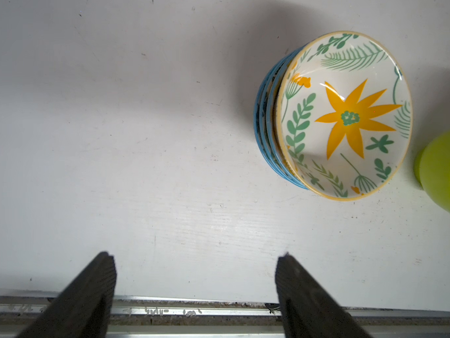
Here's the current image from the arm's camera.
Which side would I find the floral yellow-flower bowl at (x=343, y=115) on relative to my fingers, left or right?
right
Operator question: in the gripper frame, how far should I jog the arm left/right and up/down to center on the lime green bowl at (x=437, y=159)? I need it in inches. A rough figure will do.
right 11 inches; down 2 inches
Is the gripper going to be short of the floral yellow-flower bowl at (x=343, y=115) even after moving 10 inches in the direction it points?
no
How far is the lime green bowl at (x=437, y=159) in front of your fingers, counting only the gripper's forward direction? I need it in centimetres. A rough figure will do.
16 centimetres
